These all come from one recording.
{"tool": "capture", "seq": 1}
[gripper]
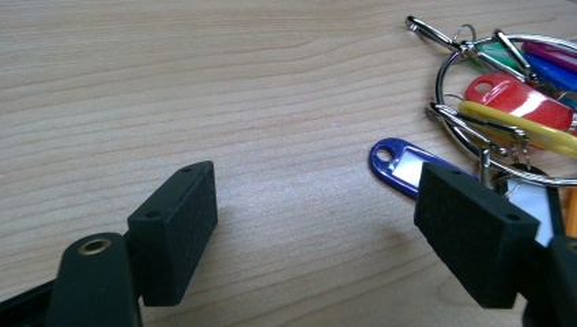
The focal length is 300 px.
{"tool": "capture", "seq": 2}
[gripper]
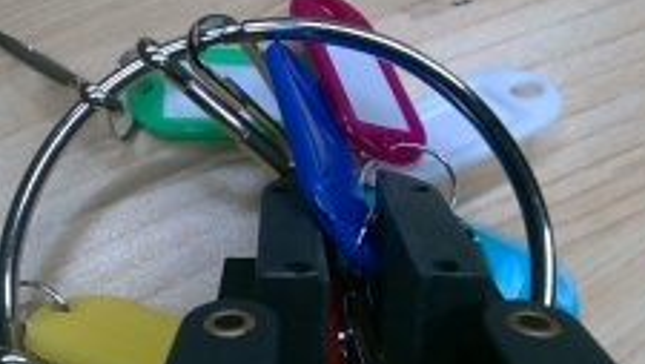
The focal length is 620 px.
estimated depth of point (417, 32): 5.7 in.
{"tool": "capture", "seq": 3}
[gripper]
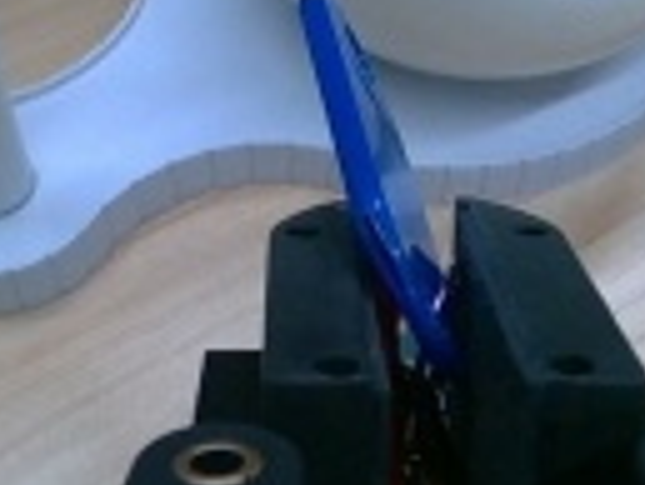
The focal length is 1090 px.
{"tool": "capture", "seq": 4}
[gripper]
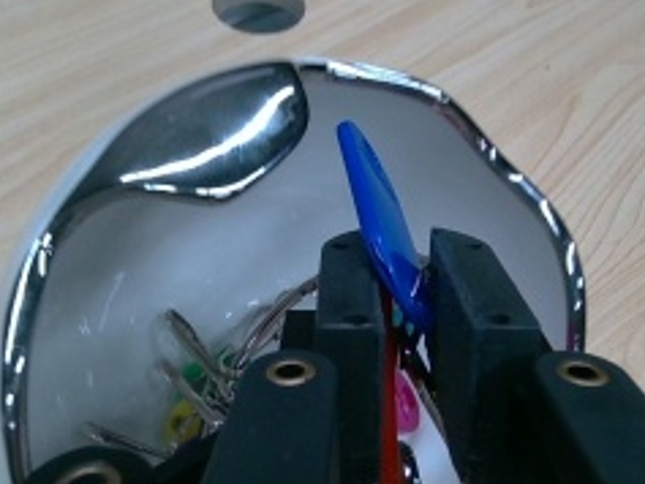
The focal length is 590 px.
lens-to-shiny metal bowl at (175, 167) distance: 4.2 in.
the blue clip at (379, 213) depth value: 4.2 in.
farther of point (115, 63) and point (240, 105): Point (115, 63).
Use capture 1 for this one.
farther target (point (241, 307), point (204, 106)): Point (204, 106).
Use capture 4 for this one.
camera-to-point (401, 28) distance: 12.6 in.
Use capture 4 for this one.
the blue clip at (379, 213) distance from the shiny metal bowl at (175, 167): 1.5 in.
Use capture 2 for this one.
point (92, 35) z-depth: 5.2 in.
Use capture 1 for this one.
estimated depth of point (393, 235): 4.3 in.
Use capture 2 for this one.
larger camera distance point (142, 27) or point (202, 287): Point (142, 27).
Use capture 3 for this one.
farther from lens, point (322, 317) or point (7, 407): Point (7, 407).
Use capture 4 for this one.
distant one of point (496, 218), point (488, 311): Point (496, 218).
